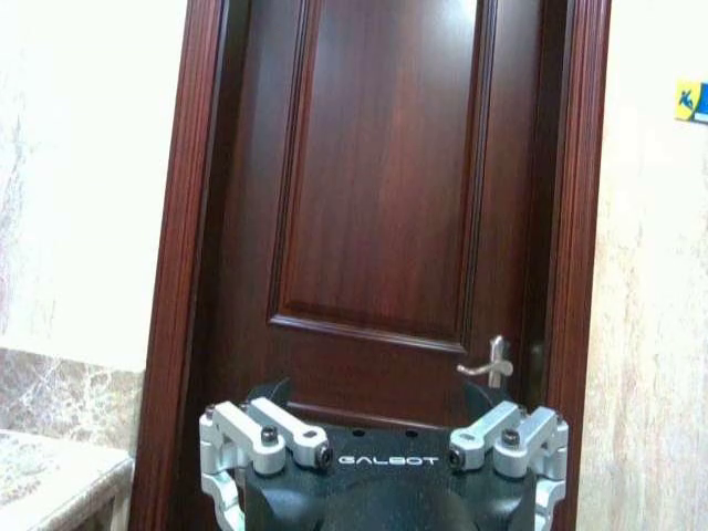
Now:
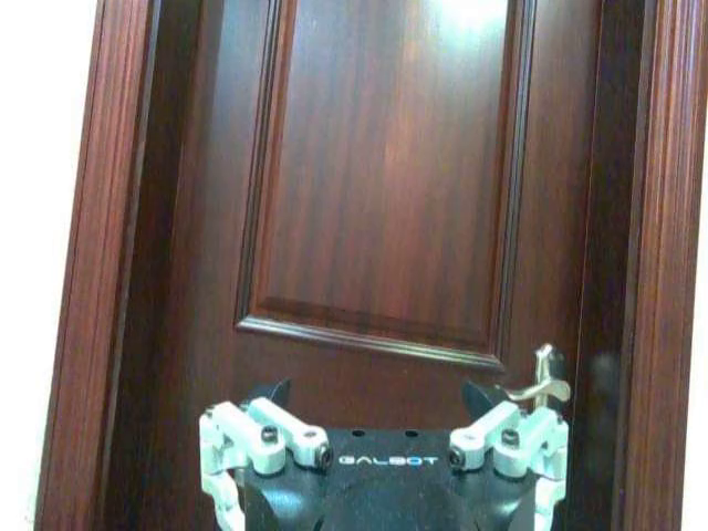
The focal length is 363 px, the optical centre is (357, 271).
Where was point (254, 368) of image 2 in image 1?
[282, 354]
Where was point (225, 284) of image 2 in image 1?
[260, 291]
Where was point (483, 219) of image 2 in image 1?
[452, 241]
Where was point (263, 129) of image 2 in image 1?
[288, 176]
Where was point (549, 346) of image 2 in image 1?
[500, 335]
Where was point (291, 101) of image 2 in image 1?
[308, 154]
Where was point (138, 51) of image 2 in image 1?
[203, 126]
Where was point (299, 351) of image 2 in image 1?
[315, 340]
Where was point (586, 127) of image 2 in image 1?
[528, 173]
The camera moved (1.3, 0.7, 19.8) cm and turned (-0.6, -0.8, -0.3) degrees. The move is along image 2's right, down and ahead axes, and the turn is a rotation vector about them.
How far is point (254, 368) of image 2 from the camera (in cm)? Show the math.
Match in image 1: (282, 354)
Lens distortion: small, but non-square pixels can throw off triangulation
Depth ≈ 55.7 cm
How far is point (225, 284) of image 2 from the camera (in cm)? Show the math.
Match in image 1: (260, 291)
Lens distortion: small
With the camera's turn undone = (260, 291) rotated by (0.6, 0.8, 0.3) degrees = (265, 287)
Disparity in x = 265 − 225 = 40 px
Pixels from centre = 265 − 357 = -92 px
Depth = (focal length × move right − pixels from centre × move ahead) / disparity = (363 × 1.3 − (-92) × 19.8) / 40 = (471.9 − (-1821.6)) / 40 = 2293.5 / 40 = 57.3 cm
